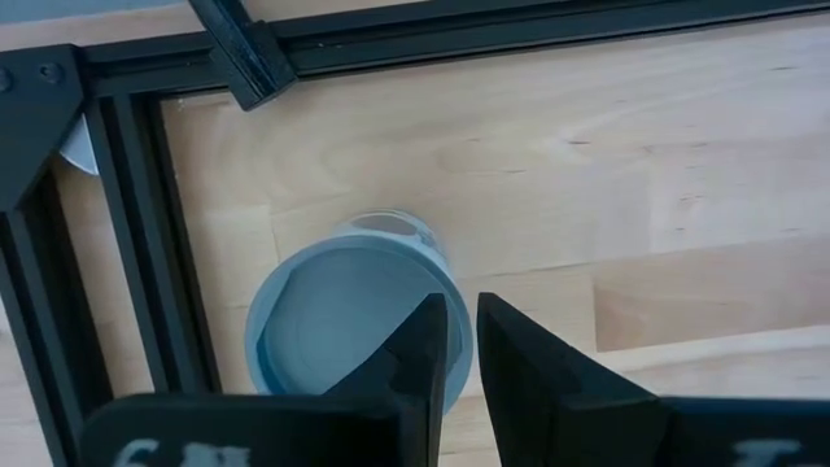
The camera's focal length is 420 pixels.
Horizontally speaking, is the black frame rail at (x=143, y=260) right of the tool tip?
no
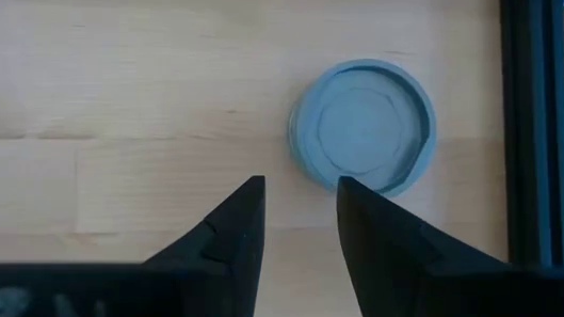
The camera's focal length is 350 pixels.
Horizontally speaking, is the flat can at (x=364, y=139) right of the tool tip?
yes
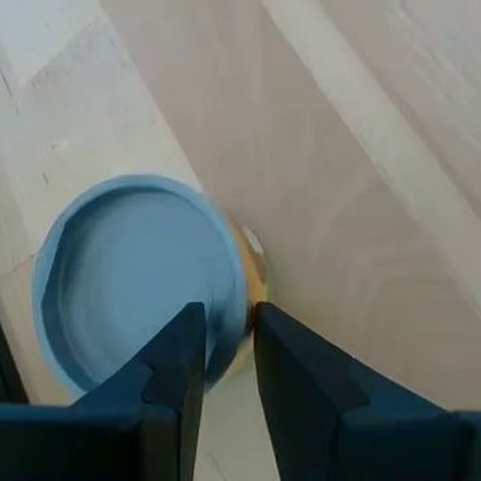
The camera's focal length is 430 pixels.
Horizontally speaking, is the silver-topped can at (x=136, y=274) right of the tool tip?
no
